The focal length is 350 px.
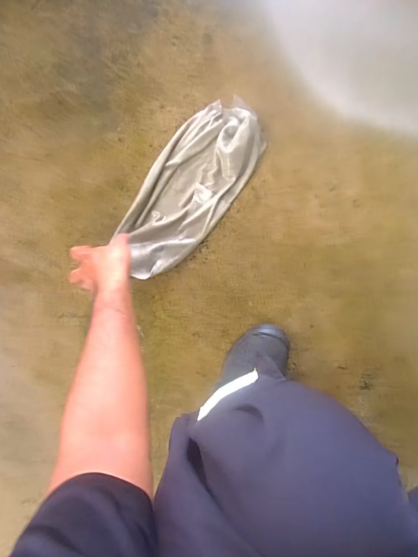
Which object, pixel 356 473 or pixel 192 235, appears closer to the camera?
pixel 356 473

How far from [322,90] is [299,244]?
30.4 cm

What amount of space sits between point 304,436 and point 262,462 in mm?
31

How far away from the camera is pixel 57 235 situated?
2.289 ft

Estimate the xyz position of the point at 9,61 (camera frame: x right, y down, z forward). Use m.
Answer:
(-0.429, -0.467, 0.758)

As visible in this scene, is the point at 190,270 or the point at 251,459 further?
the point at 190,270

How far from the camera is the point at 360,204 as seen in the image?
67.6 centimetres

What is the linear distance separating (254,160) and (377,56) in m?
0.317

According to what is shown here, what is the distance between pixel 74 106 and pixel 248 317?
558mm

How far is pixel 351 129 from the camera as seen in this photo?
666 mm

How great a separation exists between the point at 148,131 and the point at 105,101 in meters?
0.114

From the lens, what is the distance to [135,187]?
0.702 m

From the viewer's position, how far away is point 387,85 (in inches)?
26.56

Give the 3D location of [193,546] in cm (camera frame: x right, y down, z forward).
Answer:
(-0.9, 15.3, 20.1)

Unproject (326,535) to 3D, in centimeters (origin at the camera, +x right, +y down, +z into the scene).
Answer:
(6.0, 13.2, 18.1)

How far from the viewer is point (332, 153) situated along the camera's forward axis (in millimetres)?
669

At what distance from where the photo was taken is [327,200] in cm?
67.8

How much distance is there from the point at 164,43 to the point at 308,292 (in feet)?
1.921

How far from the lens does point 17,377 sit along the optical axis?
677 mm

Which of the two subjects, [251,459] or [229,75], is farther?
[229,75]

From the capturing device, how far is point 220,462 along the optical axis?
0.211 m
